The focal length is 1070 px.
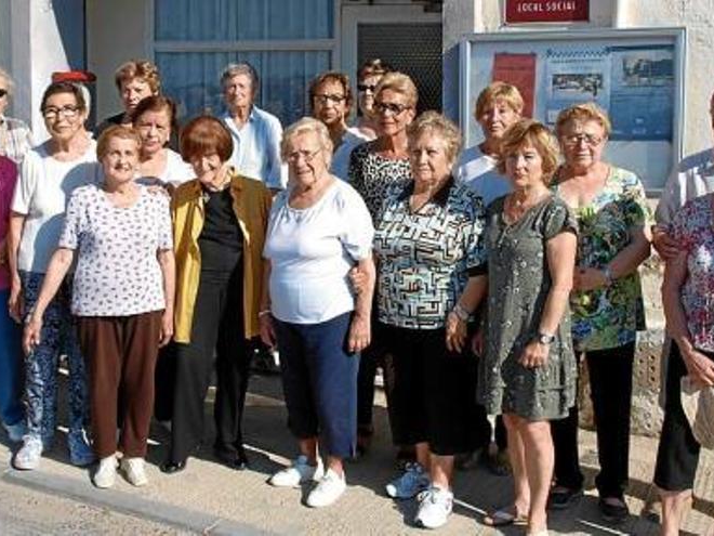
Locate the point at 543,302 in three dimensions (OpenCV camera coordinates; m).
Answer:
(0.70, 0.13, 3.99)

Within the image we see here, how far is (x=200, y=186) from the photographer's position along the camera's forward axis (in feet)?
15.7

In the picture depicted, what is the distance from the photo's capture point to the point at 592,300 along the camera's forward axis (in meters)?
4.26

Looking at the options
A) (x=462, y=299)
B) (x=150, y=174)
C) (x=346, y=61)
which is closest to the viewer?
(x=462, y=299)

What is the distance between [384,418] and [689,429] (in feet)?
7.21

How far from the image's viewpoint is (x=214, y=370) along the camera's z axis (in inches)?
218

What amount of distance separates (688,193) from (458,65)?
203 centimetres

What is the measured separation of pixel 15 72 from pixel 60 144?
2.77 metres

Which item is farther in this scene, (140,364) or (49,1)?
(49,1)

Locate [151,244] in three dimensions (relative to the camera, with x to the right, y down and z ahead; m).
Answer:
(-0.90, -0.10, 4.72)

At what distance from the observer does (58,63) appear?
24.9ft

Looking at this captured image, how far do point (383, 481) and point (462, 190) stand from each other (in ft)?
4.74

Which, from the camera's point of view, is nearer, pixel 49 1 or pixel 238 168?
pixel 238 168

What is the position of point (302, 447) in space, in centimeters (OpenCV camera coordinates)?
(-25, 82, 489)

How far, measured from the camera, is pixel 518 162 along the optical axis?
395 cm

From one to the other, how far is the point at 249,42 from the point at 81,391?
3.33 m

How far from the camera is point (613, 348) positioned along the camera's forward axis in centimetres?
428

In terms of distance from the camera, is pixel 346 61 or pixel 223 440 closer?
pixel 223 440

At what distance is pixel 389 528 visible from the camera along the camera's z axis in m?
4.34

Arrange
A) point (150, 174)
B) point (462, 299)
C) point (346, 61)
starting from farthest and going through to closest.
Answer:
point (346, 61) > point (150, 174) > point (462, 299)

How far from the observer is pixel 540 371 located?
13.1ft

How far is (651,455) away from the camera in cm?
518

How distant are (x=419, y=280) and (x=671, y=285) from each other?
0.99 m
